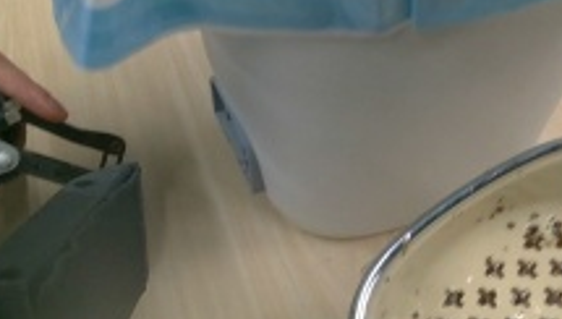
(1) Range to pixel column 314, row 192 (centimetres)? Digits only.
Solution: 28.0
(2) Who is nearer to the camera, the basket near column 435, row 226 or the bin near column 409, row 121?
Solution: basket
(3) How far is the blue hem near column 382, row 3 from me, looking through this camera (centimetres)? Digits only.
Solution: 16.3
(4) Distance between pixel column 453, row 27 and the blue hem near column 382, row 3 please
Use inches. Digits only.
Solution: 1.5
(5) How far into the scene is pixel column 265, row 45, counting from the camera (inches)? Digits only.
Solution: 7.9
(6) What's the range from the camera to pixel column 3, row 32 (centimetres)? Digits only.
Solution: 44.1
